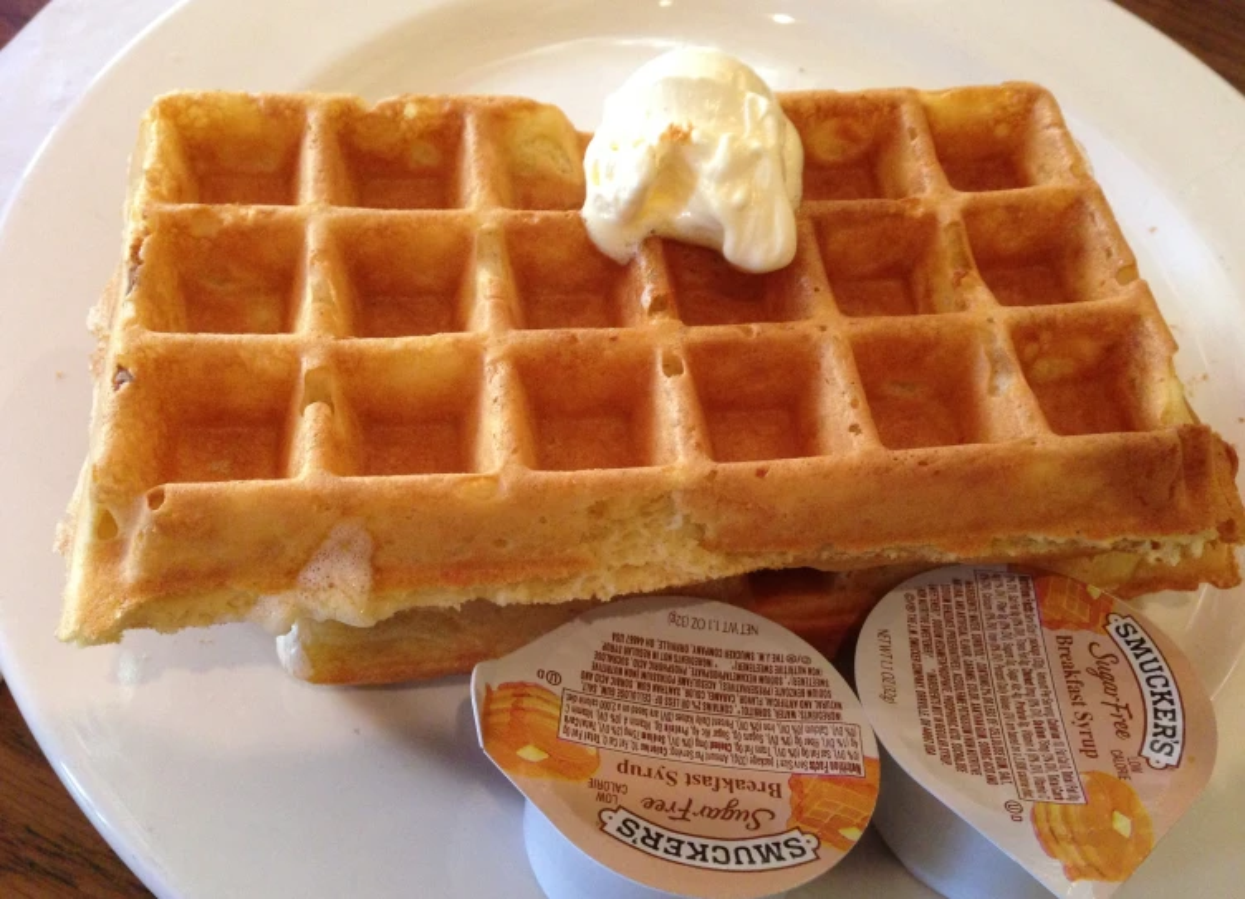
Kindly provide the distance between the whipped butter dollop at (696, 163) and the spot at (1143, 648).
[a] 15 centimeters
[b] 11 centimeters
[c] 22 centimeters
b
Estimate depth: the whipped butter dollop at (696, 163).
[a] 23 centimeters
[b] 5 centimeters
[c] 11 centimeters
a
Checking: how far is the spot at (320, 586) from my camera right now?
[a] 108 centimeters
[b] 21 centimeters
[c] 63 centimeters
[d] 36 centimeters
b
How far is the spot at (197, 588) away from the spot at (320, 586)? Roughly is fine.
2 centimeters.
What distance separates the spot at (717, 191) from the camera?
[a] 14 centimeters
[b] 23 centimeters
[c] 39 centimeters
b
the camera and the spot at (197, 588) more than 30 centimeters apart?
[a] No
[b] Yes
a
